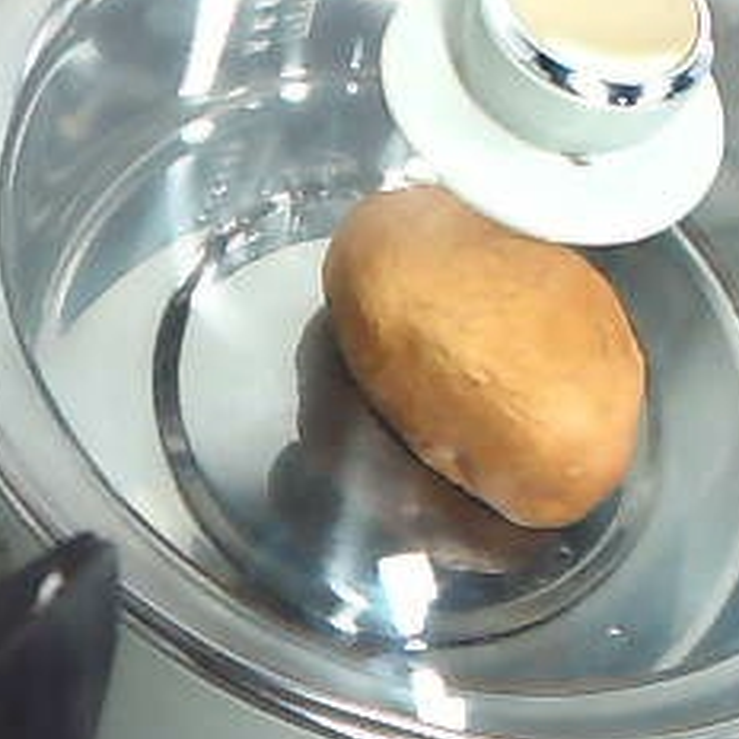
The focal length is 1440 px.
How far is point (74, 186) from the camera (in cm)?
33.9
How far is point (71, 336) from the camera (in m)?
0.353
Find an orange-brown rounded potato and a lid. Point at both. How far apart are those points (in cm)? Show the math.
Orange-brown rounded potato: at (488, 345), depth ≈ 33.3 cm
Lid: at (141, 135), depth ≈ 35.9 cm
Offset in the image plane ≈ 10.1 cm
Depth offset = 35.9 - 33.3 = 2.6 cm
Straight-line distance = √(offset in the image plane² + depth offset²) = √(10.1² + 2.6²) = 10.4 cm
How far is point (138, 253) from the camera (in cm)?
37.3
